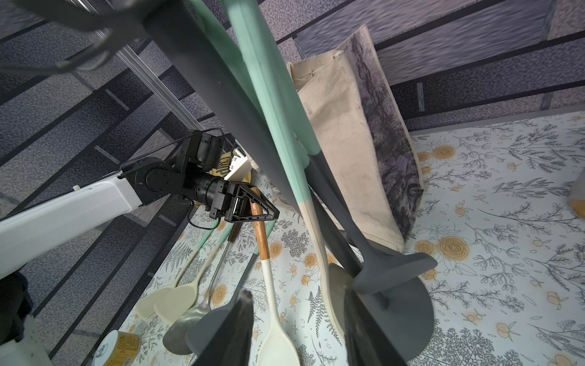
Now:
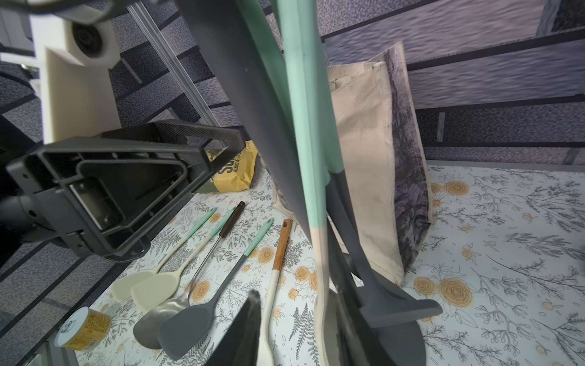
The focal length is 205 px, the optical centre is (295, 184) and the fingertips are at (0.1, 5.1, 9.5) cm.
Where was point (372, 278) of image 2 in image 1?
[366, 244]
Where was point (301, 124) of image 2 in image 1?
[271, 120]
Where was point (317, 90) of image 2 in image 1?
[277, 89]
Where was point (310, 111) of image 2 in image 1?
[275, 108]
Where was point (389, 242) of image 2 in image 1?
[384, 213]
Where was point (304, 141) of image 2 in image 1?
[276, 133]
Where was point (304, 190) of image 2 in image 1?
[286, 174]
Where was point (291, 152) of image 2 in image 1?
[269, 143]
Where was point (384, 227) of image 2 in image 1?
[378, 201]
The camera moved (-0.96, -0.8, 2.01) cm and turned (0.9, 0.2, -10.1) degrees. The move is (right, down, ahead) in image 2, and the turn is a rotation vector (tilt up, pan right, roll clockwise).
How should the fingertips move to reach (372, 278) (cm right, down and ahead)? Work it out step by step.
Same point in image 1: (366, 244)
Lens distortion: small, but non-square pixels can throw off triangulation
Estimated depth: about 16.3 cm
Right of the camera: about 6.1 cm
Down from the camera: about 6.9 cm
Offset = (right, down, depth) - fingertips = (6.1, 6.9, 16.3) - (0.1, 5.1, 9.5) = (6.0, 1.8, 6.8) cm
Is that point where the fingertips would close? no
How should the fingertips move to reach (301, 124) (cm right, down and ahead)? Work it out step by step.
Same point in image 1: (271, 120)
Lens distortion: small, but non-square pixels can throw off triangulation
Estimated depth: about 8.2 cm
Right of the camera: about 0.3 cm
Down from the camera: about -2.2 cm
Offset = (right, down, depth) - fingertips = (0.3, -2.2, 8.2) - (0.1, 5.1, 9.5) = (0.2, -7.3, -1.3) cm
Is that point where the fingertips would close? no
